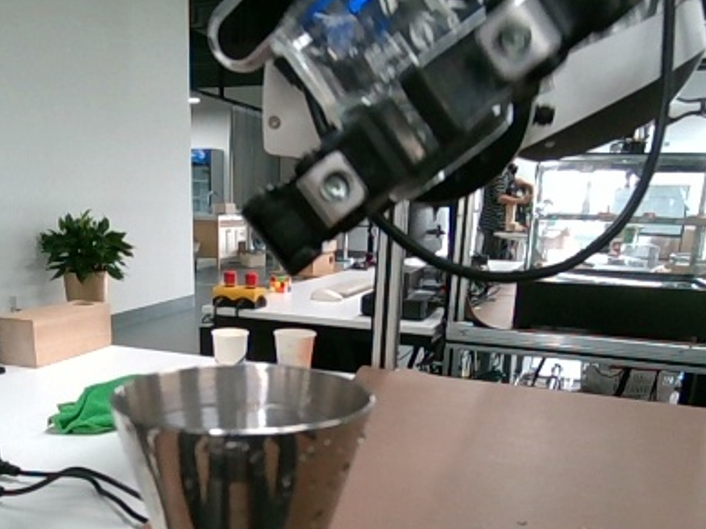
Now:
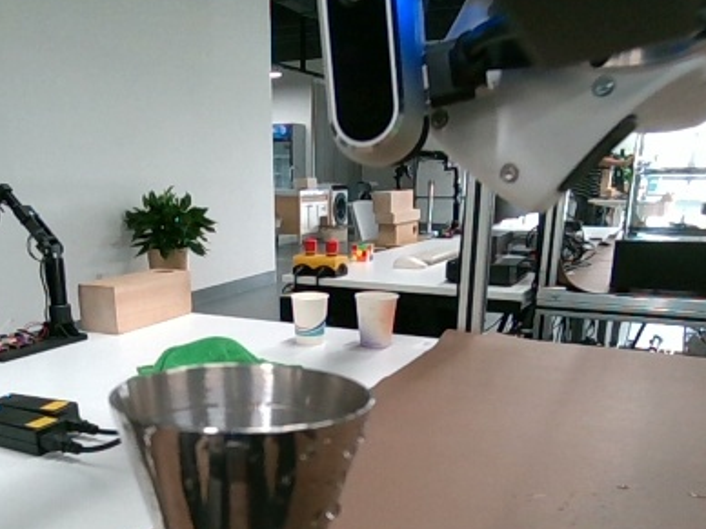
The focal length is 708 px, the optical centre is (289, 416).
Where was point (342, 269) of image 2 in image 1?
[261, 301]
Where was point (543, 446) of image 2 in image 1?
[451, 483]
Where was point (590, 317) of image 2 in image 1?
[496, 351]
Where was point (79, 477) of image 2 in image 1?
[1, 521]
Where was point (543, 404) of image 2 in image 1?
[451, 441]
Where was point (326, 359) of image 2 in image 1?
hidden
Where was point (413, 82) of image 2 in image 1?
moved
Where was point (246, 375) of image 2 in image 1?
moved
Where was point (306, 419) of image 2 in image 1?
moved
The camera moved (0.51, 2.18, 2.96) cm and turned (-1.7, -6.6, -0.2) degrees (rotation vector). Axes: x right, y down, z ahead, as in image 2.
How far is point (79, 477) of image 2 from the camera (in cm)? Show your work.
In image 1: (1, 521)
Lens distortion: small
With the camera's turn undone = (1, 521) rotated by (1.7, 6.6, 0.2) degrees = (93, 495)
Parallax in y = 495 - 477 = 18 px
Pixels from centre = 495 - 416 = 79 px
Depth = (focal length · move down - pixels from centre · move ahead) / parallax = (708 · 2.18 - 79 · 2.96) / 18 = (1543.44 - 233.84) / 18 = 1309.6 / 18 = 72.8 cm
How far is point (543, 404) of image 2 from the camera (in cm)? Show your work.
In image 1: (451, 441)
Lens distortion: small
With the camera's turn undone = (451, 441) rotated by (1.7, 6.6, 0.2) degrees = (539, 421)
Parallax in y = 421 - 404 = 17 px
Pixels from centre = 421 - 416 = 5 px
Depth = (focal length · move down - pixels from centre · move ahead) / parallax = (708 · 2.18 - 5 · 2.96) / 17 = (1543.44 - 14.8) / 17 = 1528.64 / 17 = 89.9 cm
